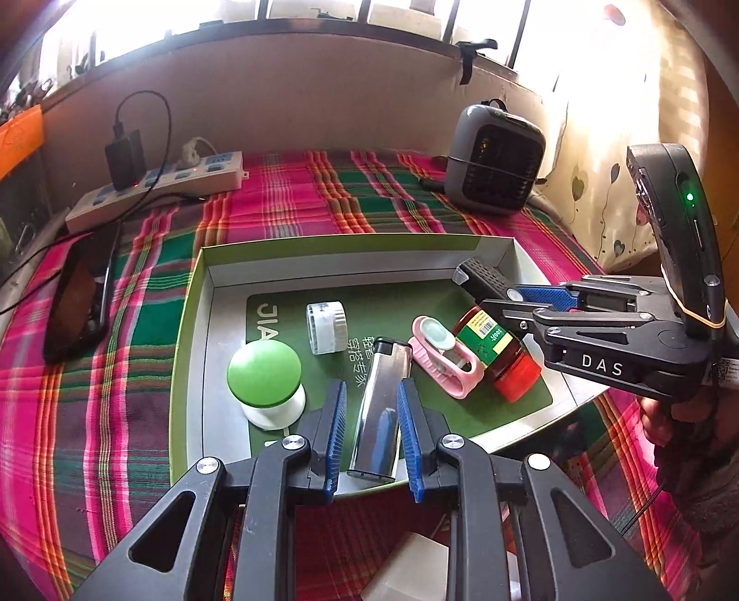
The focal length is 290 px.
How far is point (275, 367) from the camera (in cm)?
11.5
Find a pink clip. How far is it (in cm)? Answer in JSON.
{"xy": [443, 361], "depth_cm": 14.3}
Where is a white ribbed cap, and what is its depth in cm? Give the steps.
Pixel: (325, 321)
Edge pixels: (324, 302), (331, 353)
Apparent size = √((331 − 324)² + (353 − 302)²) = 51 px
True size ≈ 2.7 cm
Depth = focal length × true size ÷ apparent size = 290 × 2.7 ÷ 51 = 15.4 cm
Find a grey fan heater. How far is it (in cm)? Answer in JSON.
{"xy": [497, 164], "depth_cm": 26.8}
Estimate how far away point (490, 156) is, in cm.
26.2
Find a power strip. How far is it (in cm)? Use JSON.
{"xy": [161, 187], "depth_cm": 23.2}
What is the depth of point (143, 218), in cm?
22.4
